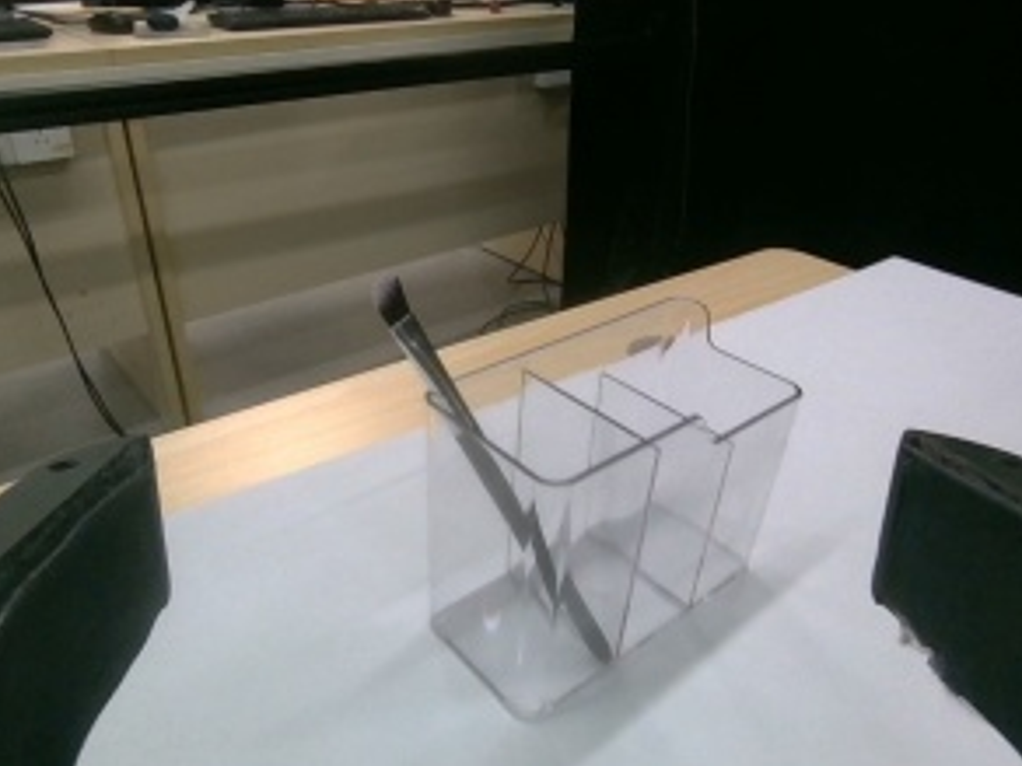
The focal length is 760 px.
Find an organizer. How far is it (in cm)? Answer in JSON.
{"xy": [593, 505], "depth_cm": 21.1}
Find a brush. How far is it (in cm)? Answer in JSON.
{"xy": [407, 334], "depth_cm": 22.2}
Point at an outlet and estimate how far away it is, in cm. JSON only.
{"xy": [26, 152], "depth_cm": 114.2}
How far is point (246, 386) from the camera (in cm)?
170.5
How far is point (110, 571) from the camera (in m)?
0.078
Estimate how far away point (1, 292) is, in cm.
121.8
